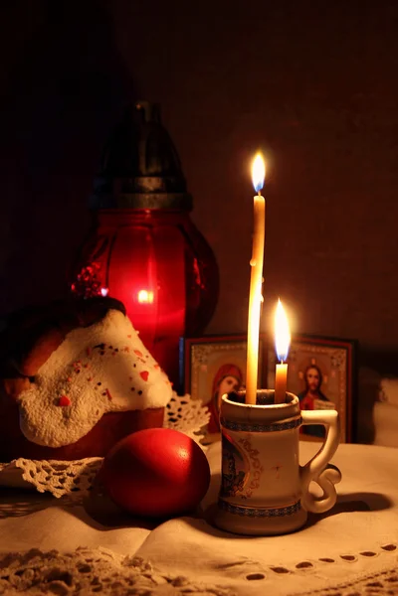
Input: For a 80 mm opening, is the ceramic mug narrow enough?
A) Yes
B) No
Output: A)
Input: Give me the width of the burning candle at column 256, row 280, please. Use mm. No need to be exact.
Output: 6 mm
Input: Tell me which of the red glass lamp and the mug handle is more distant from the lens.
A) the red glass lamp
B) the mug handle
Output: A)
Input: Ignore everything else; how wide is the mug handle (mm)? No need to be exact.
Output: 20 mm
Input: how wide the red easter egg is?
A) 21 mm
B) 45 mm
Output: B)
